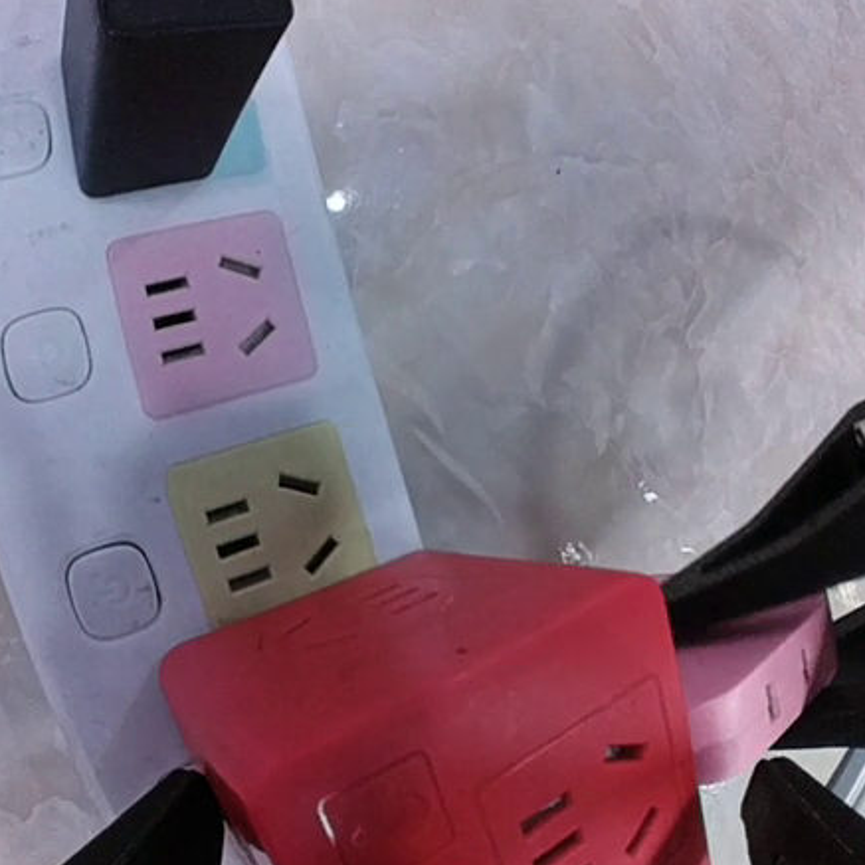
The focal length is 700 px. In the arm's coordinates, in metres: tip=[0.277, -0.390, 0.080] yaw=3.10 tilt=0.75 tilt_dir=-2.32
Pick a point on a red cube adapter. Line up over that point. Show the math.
Red cube adapter: at (444, 737)
Spot straight below the gripper: (480, 806)
Offset right in the image ≈ -0.016 m
Offset up in the image ≈ 0.019 m
Image right, in the arm's axes = (cos(yaw), sin(yaw)) = (cos(3.10), sin(3.10)) = (-0.999, 0.042)
Image up, in the arm's axes = (-sin(yaw), cos(yaw)) = (-0.042, -0.999)
Move = offset right × image right + offset up × image up = -0.016 × (-0.999, 0.042) + 0.019 × (-0.042, -0.999) = (0.015, -0.020) m
Target = tip + move = (0.277, -0.390) + (0.015, -0.020) = (0.292, -0.410) m
Length of the move = √(0.015² + (-0.020)²) = 0.025 m
Lined up before the move (within 0.02 m)? 0.025 ≥ 0.02, so no
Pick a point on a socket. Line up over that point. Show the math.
Socket: at (212, 311)
Spot straight below the gripper: (480, 806)
Offset right in the image ≈ -0.031 m
Offset up in the image ≈ 0.080 m
Image right, in the arm's axes = (cos(yaw), sin(yaw)) = (cos(3.10), sin(3.10)) = (-0.999, 0.042)
Image up, in the arm's axes = (-sin(yaw), cos(yaw)) = (-0.042, -0.999)
Move = offset right × image right + offset up × image up = -0.031 × (-0.999, 0.042) + 0.080 × (-0.042, -0.999) = (0.028, -0.081) m
Target = tip + move = (0.277, -0.390) + (0.028, -0.081) = (0.305, -0.471) m
Length of the move = √(0.028² + (-0.081)²) = 0.086 m
Lined up before the move (within 0.02 m)? 0.086 ≥ 0.02, so no
